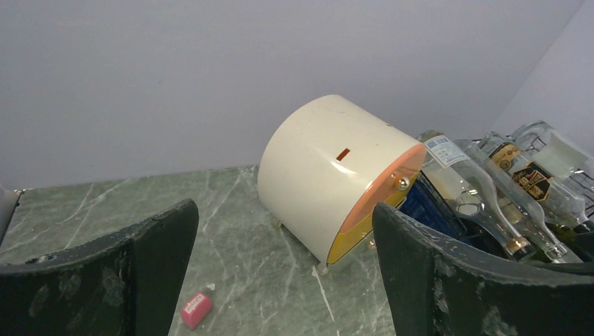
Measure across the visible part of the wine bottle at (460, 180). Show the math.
Real size ≈ 25.5 cm
Edges: (422, 133), (526, 260)
Apparent size = sqrt((526 - 422)^2 + (260 - 133)^2) = 164 px
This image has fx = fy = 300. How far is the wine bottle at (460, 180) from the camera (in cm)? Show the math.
Depth = focal length * real size / apparent size = 300 * 25.5 / 164 = 46.6 cm
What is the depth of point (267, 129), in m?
0.65
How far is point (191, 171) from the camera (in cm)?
66.8
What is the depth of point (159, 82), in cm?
51.9
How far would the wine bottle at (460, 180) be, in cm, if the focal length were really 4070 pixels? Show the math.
Depth = focal length * real size / apparent size = 4070 * 25.5 / 164 = 632.8 cm
